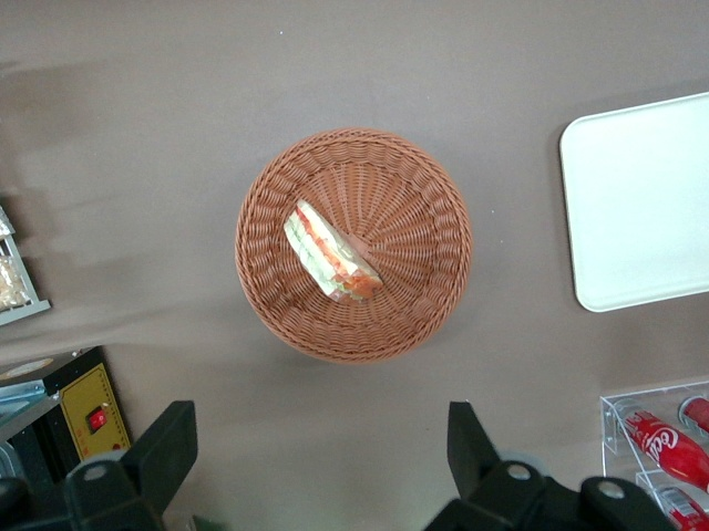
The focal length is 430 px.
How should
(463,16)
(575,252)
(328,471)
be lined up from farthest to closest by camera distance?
(328,471)
(575,252)
(463,16)

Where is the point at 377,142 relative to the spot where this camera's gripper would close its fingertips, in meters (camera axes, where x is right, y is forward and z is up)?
(0.036, 0.354, 0.208)

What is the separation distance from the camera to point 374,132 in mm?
512

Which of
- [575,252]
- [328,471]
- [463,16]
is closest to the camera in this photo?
[463,16]

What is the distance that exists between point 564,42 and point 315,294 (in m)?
0.459

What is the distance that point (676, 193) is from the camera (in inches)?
22.73

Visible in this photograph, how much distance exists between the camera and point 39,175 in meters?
0.567

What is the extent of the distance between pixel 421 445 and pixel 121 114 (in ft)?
2.036

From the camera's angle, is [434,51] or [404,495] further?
[404,495]

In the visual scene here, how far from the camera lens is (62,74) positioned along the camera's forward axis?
1.793ft

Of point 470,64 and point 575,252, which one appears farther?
point 575,252

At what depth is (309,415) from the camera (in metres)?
0.630

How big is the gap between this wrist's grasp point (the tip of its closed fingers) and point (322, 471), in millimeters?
545

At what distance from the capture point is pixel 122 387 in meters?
0.619

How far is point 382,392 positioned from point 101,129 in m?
0.522

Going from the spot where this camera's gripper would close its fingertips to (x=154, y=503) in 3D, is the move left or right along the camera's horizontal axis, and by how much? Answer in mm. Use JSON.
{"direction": "left", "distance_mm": 43}

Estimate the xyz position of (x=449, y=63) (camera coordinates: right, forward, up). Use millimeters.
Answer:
(117, 548, 267)

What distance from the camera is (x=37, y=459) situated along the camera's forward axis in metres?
0.486

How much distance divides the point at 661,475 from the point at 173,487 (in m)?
0.686

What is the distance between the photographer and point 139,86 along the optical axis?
550mm

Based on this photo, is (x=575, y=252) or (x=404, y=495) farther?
(x=404, y=495)

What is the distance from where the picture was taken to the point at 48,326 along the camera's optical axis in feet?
1.976

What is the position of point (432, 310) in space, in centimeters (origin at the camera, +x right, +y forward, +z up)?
(9.8, 56.2, -5.1)

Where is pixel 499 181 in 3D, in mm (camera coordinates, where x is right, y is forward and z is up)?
(190, 574, 120)

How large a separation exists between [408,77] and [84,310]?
1.783 feet

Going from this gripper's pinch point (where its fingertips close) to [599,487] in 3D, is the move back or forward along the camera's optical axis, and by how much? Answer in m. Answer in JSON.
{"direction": "back", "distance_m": 0.067}

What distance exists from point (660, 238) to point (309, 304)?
49.1cm
